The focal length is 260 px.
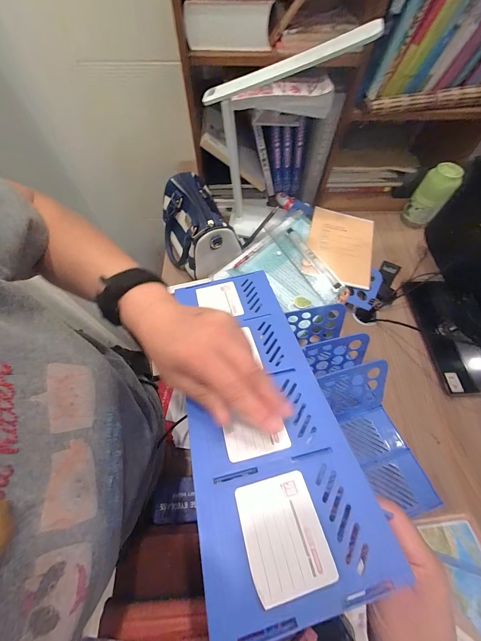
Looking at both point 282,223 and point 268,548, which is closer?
point 268,548

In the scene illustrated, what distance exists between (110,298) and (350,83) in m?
0.62

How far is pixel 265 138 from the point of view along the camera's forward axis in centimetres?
64.4

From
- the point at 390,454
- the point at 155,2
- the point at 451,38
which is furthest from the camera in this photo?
the point at 155,2

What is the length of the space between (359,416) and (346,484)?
1.039ft

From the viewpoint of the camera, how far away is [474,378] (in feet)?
1.72

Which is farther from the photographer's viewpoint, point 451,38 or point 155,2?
point 155,2

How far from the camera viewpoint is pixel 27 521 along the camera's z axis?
0.16m

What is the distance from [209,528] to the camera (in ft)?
0.56

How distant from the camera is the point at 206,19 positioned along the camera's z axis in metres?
0.45

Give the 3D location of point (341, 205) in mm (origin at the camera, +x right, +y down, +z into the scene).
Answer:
(309, -352, 779)

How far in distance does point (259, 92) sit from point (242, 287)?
1.373 ft

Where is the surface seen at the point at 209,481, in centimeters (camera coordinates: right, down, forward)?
(-2.3, 12.0, 18.9)

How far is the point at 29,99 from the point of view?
2.257 ft

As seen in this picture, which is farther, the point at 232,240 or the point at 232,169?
the point at 232,169

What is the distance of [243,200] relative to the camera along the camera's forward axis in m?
0.75

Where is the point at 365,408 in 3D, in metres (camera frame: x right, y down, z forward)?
(0.227, 0.161, 0.465)

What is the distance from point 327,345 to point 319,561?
31.8 centimetres

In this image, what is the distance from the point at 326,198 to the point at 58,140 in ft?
2.93

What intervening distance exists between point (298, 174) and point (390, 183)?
282mm

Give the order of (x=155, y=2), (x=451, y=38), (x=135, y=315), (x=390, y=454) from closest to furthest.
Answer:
(x=135, y=315) < (x=390, y=454) < (x=451, y=38) < (x=155, y=2)

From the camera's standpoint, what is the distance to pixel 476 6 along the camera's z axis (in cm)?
44.4

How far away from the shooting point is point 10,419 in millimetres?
158
